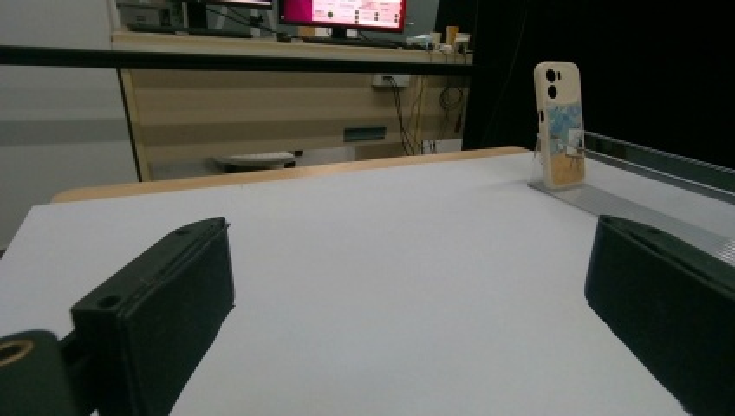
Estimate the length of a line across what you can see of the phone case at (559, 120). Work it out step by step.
True size ≈ 16.4 cm
Edges: (556, 62), (563, 185)
Size in the image = √((563 - 556)² + (185 - 62)²) = 123 px
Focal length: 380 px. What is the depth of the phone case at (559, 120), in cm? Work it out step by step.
Distance = focal length × true size / size in the image = 380 × 16.4 / 123 = 50.7 cm
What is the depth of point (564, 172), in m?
0.506
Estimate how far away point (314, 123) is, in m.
1.585
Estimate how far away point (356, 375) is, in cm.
21.6
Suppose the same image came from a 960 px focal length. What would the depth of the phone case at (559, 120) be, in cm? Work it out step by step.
Distance = focal length × true size / size in the image = 960 × 16.4 / 123 = 128.0 cm
